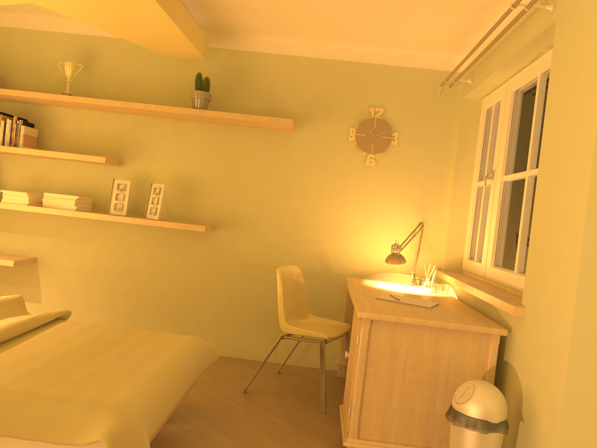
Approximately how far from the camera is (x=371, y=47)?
12.4ft

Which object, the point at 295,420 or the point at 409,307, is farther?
the point at 295,420

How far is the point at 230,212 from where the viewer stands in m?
3.89

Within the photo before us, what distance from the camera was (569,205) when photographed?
1942mm

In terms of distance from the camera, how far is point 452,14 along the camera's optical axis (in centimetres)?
304

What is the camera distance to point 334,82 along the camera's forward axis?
151 inches

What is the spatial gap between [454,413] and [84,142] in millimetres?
3229

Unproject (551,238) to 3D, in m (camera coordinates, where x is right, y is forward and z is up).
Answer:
(1.01, 2.06, -0.06)

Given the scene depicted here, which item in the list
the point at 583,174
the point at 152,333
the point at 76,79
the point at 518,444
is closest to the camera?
the point at 583,174

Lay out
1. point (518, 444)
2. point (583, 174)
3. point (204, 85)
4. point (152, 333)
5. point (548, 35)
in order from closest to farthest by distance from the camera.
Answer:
point (583, 174) < point (518, 444) < point (548, 35) < point (152, 333) < point (204, 85)

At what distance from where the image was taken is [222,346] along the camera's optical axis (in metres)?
3.91

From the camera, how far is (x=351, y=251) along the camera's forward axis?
152 inches

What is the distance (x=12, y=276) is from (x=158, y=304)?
1.15 meters

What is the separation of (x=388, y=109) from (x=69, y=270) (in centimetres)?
270

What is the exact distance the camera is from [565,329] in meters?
1.87

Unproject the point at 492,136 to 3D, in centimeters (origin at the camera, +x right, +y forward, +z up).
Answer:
(130, 345, 59)

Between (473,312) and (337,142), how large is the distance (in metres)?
1.67

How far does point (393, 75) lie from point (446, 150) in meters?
0.68

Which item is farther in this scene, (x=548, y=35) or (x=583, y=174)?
(x=548, y=35)

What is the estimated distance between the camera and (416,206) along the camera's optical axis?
3.82 m

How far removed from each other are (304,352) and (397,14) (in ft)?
7.93

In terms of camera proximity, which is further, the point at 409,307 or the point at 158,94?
the point at 158,94

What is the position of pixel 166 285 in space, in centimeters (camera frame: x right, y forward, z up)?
(-100, 392, -47)
